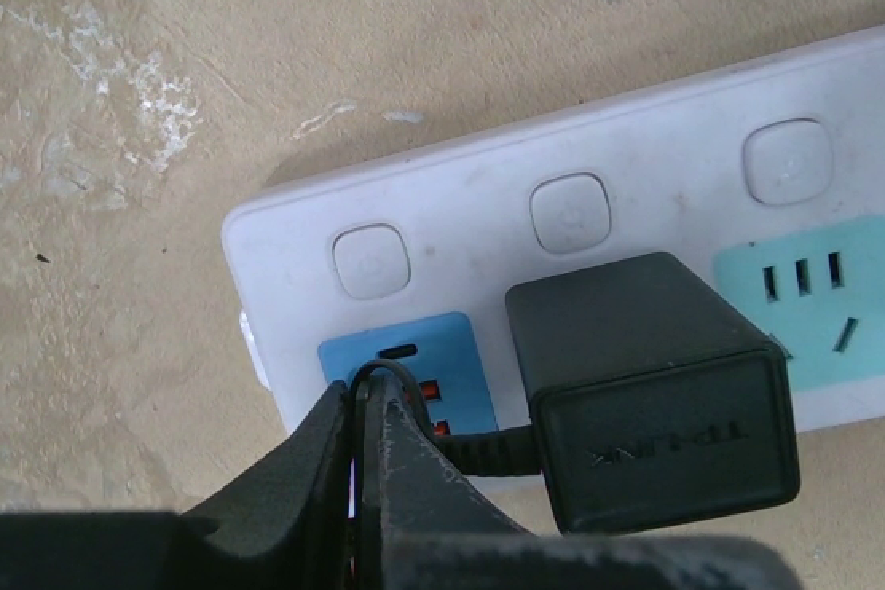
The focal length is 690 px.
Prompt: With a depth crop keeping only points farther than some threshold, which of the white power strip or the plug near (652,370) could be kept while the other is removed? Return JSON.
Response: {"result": "the white power strip"}

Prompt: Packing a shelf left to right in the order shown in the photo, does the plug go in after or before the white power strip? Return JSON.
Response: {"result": "after"}

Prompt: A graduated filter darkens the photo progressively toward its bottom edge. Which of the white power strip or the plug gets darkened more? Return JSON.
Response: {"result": "the plug"}

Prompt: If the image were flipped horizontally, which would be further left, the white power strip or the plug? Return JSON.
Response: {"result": "the plug"}

